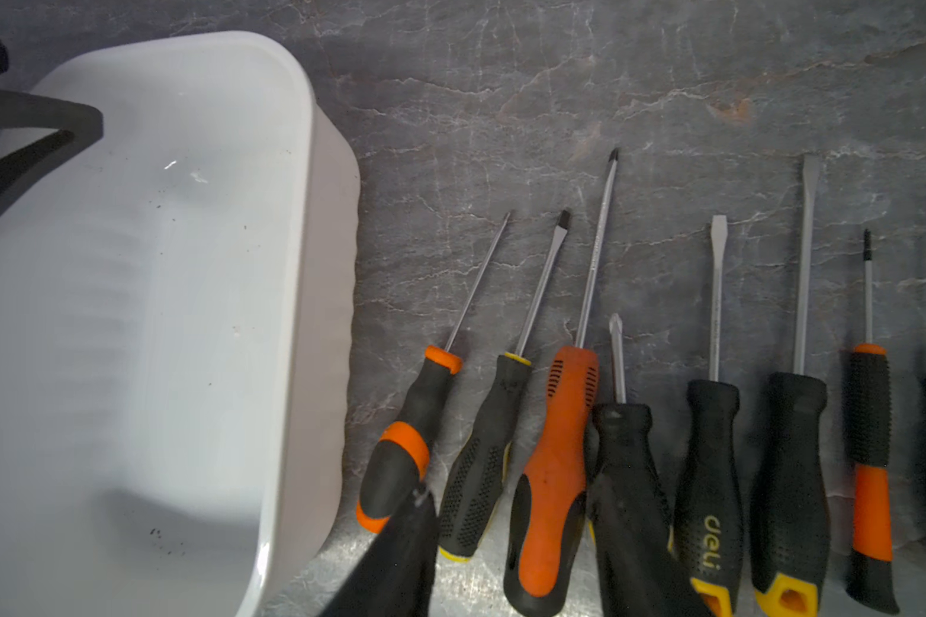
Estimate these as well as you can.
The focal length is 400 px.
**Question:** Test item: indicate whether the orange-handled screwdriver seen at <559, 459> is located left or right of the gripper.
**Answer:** right

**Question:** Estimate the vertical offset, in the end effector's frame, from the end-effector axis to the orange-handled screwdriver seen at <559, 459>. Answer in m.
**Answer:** down 0.05

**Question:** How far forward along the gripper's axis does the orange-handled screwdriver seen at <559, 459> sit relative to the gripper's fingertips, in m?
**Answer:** 0.06

